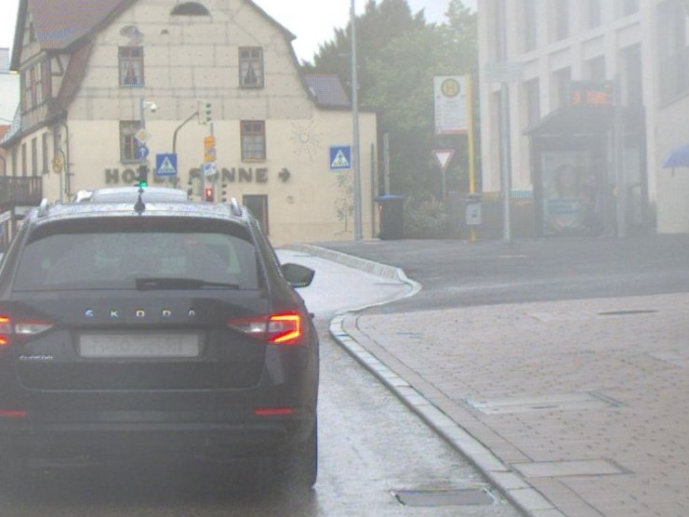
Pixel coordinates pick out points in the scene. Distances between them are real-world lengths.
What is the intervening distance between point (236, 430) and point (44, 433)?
89 centimetres

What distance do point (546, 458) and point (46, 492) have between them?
395 centimetres

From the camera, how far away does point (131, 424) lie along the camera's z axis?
14671mm

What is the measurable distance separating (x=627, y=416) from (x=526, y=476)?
351cm

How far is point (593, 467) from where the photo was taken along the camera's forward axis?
56.0 feet

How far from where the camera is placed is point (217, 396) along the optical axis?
1484 centimetres

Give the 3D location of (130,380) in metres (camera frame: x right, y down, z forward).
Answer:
(-0.99, 0.56, 14.77)

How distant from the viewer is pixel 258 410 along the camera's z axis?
48.4 ft

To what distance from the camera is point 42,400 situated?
14.7 meters

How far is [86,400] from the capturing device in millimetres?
14760

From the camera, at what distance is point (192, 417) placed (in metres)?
14.7

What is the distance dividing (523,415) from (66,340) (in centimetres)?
663

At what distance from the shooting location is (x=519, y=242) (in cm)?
6352

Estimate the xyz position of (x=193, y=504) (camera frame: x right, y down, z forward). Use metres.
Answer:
(-0.71, 1.15, 15.07)

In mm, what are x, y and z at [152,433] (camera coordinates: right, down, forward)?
(-887, 803, 14692)

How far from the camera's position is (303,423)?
14.9m
